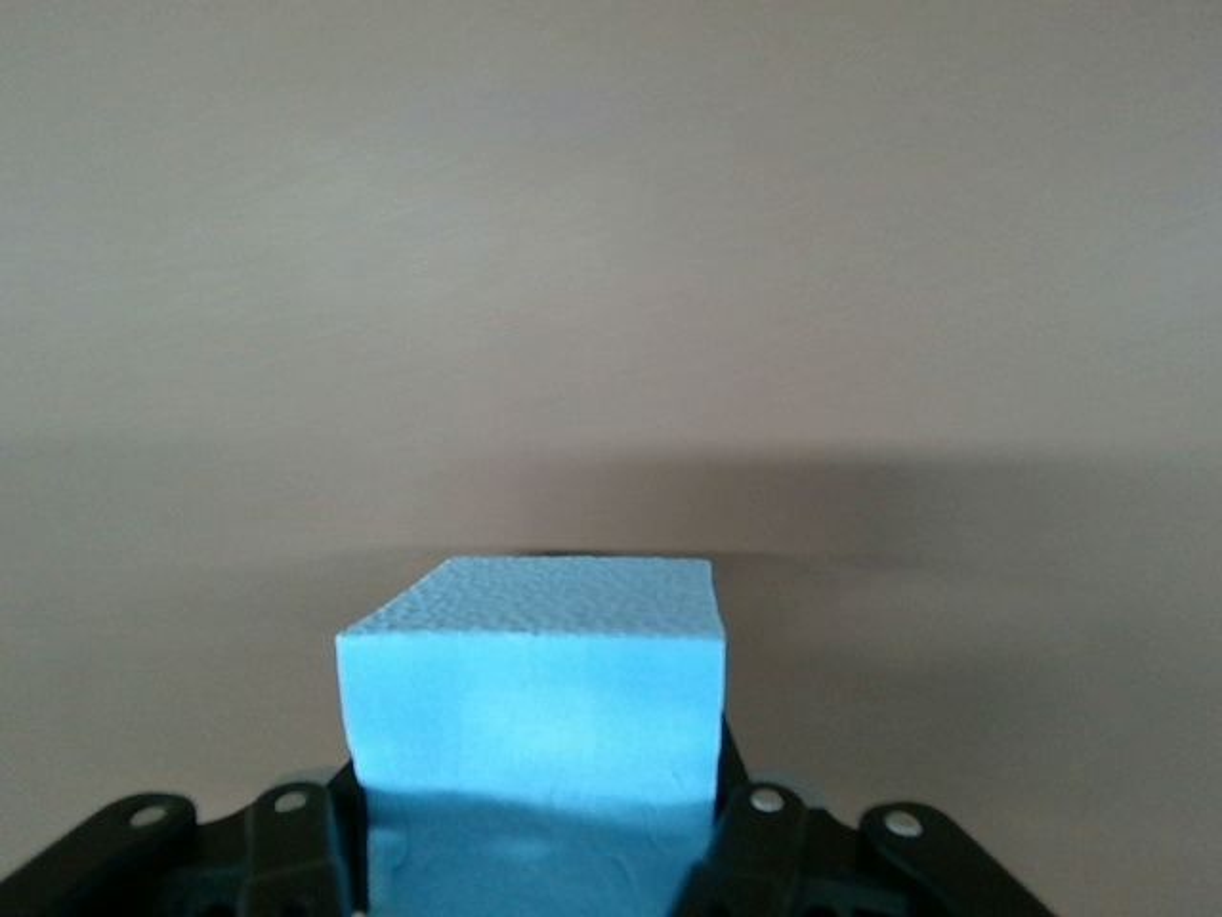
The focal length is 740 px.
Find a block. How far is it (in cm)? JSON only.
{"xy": [531, 702], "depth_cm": 10.7}
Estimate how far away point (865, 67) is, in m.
0.183
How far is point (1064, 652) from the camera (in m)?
0.198
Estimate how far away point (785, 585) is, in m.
0.201
